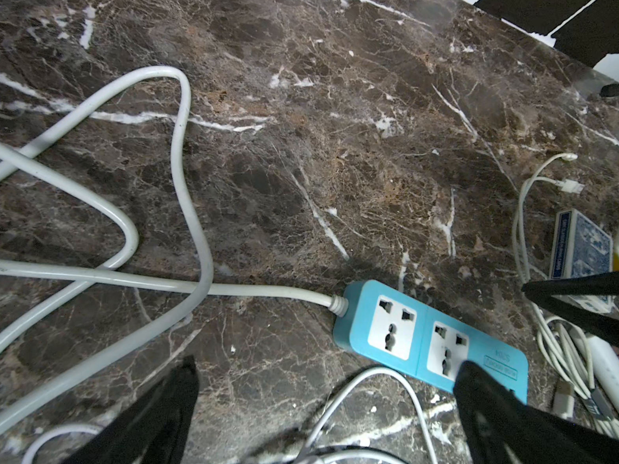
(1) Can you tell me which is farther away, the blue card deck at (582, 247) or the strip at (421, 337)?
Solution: The more distant is the blue card deck.
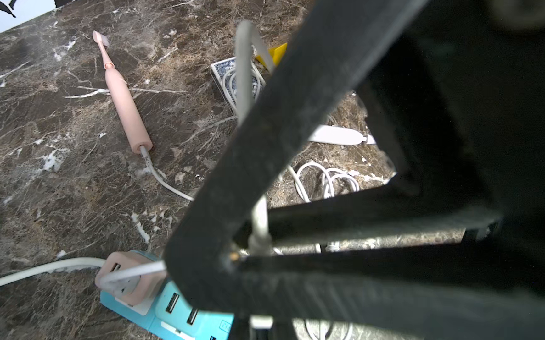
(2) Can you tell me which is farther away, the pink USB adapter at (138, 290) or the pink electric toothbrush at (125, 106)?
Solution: The more distant is the pink electric toothbrush.
